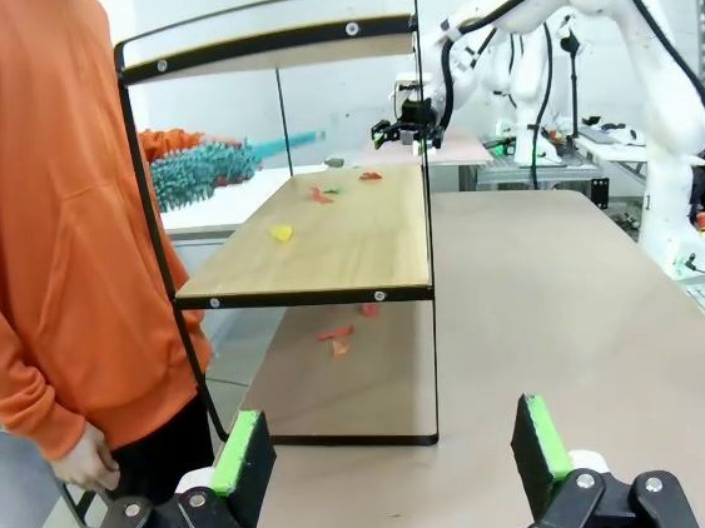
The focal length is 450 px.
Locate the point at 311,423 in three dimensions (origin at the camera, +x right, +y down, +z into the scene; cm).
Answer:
(-4.1, 15.5, 42.2)

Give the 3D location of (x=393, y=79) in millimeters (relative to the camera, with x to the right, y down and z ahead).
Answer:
(320, -1444, 3336)

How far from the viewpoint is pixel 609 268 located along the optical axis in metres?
0.64

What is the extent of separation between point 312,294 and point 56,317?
31.7cm

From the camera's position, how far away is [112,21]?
5.017 ft

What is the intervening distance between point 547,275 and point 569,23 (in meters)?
2.00

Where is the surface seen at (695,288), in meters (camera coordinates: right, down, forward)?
(0.755, 0.047, 0.794)

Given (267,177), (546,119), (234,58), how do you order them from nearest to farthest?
(234,58) < (267,177) < (546,119)

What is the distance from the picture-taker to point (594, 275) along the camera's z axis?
62.9 cm

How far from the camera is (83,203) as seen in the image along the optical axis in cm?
44.0

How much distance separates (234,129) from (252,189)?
4.760 ft

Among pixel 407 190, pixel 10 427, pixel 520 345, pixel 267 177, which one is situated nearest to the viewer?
pixel 10 427

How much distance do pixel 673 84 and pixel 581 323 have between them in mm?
559

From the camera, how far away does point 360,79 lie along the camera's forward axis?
132.38 inches

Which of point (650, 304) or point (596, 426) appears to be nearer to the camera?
point (596, 426)

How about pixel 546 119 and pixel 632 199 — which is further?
pixel 632 199

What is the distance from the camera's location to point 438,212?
96.2cm

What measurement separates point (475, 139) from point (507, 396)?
204.2 centimetres

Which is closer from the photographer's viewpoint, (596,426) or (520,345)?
(596,426)

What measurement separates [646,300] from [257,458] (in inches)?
24.18

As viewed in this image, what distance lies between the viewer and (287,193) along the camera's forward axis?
58.5 centimetres

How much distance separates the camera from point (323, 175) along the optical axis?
0.66 meters

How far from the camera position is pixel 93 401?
467 millimetres
